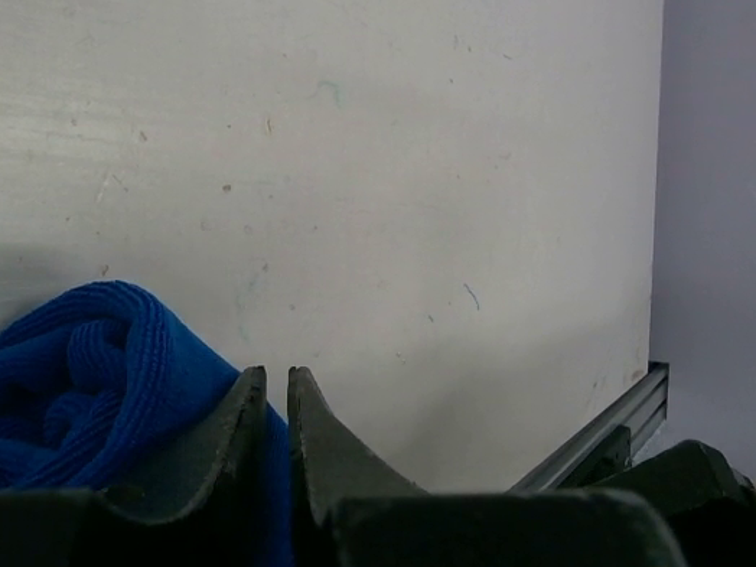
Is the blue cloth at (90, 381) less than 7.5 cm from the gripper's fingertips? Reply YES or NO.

YES

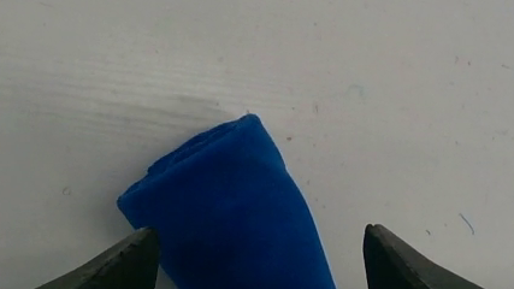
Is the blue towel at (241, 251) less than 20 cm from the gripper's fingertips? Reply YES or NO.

YES

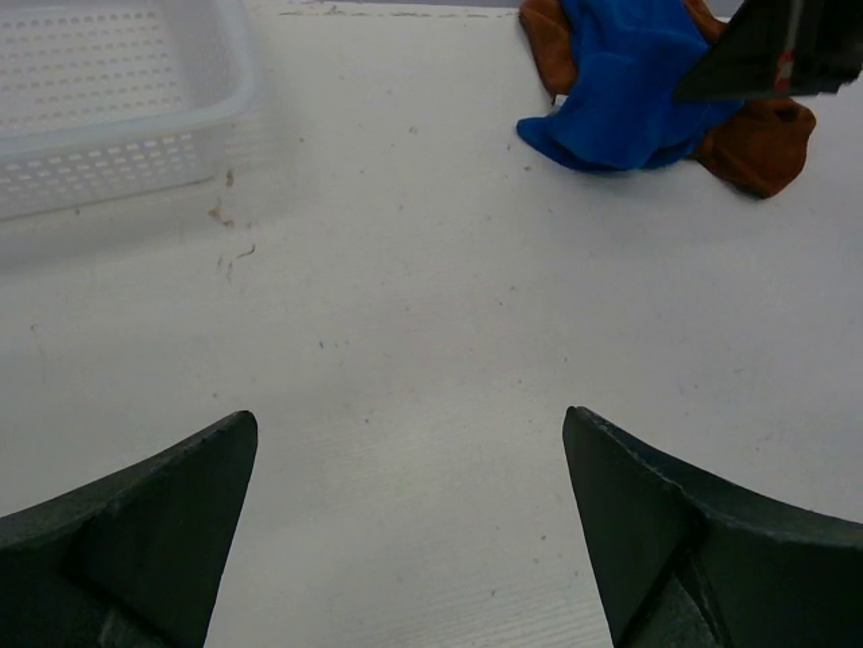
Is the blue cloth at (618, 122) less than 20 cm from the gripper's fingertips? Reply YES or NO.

NO

